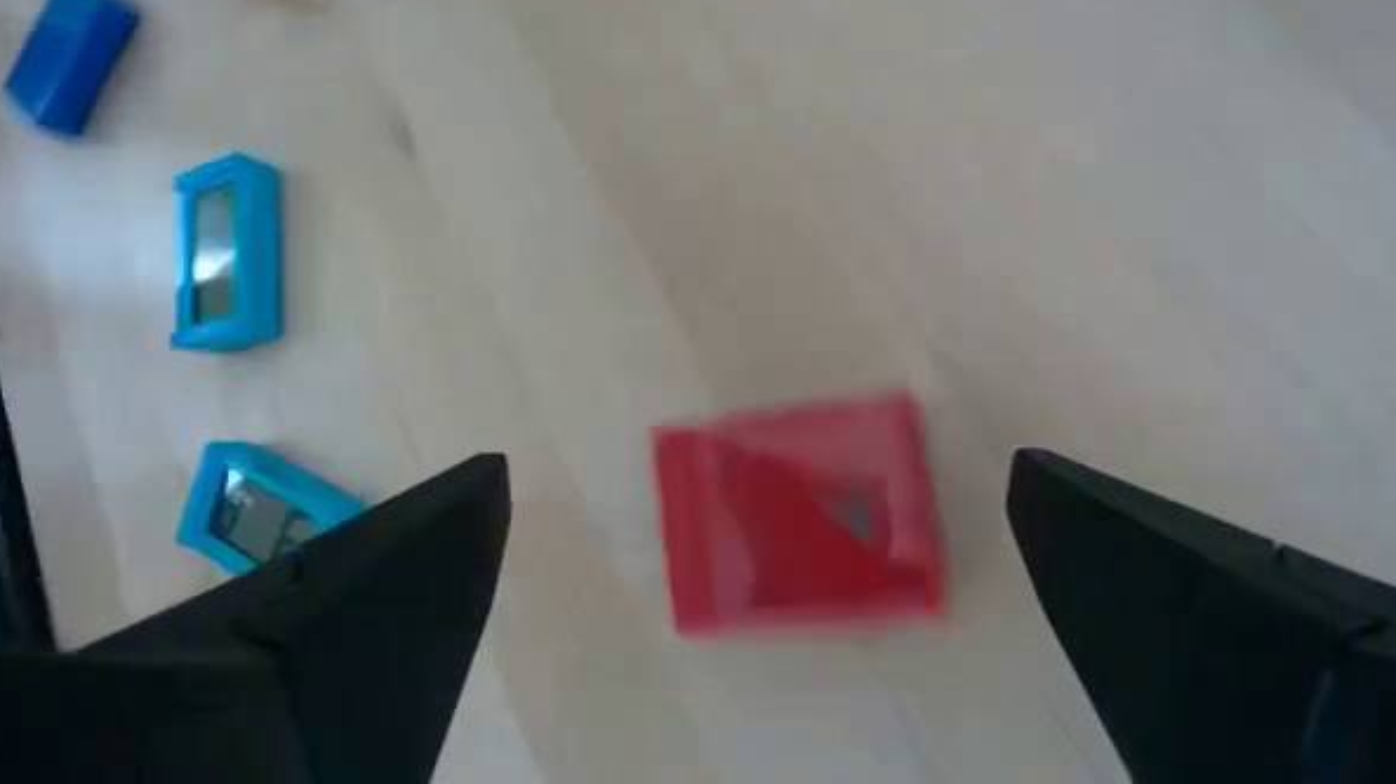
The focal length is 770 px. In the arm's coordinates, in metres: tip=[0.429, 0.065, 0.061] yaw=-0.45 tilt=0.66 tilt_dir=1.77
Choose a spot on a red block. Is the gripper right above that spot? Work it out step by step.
Red block: at (799, 514)
Spot straight below the gripper: (849, 482)
Gap right in the picture ~ -0.010 m
Gap up in the picture ~ -0.006 m
Picture right, in the arm's axes = (cos(yaw), sin(yaw)) = (cos(-0.45), sin(-0.45)) = (0.900, -0.435)
Picture up, in the arm's axes = (-sin(yaw), cos(yaw)) = (0.435, 0.900)
Move = gap right * picture right + gap up * picture up = -0.010 * (0.900, -0.435) + (-0.006) * (0.435, 0.900) = (-0.012, -0.001) m
Target = tip + move = (0.429, 0.065) + (-0.012, -0.001) = (0.417, 0.064) m
Length of the move = sqrt((-0.012)**2 + (-0.001)**2) = 0.012 m
Lined up (within 0.02 m)? 0.012 < 0.02, so yes
